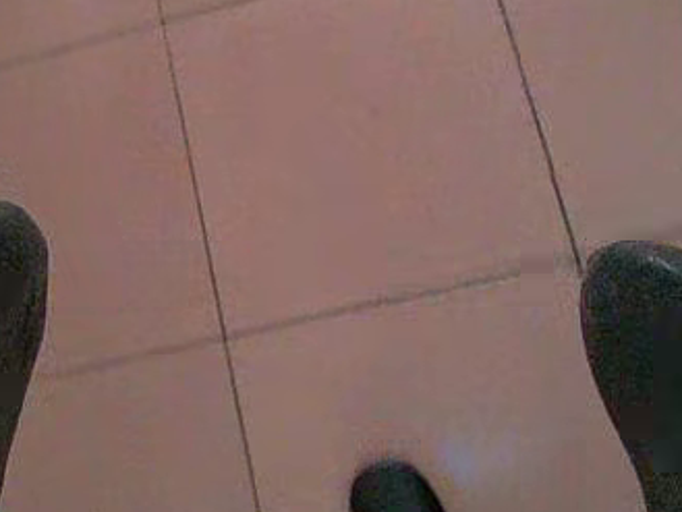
### what's the real distance the spot at pixel [654, 407] to the spot at pixel [386, 370]
Give it in millimeters. No need to be exact.
600

### The spot at pixel [654, 407] and the spot at pixel [386, 370]: which of them is farther from the lens?
spot at pixel [386, 370]

### How far does the camera sit from the spot at pixel [349, 135] in millimeters? No need to be exact.
726

### Depth of the spot at pixel [664, 305] from the viewer in millimeters? No need to be exact.
89

### Less than 1600 mm from the camera: is that where the spot at pixel [444, 81] is? Yes or no?
yes

### If I'm looking through this camera, how far away is the spot at pixel [32, 21] in millimeters? No need to be exact.
770

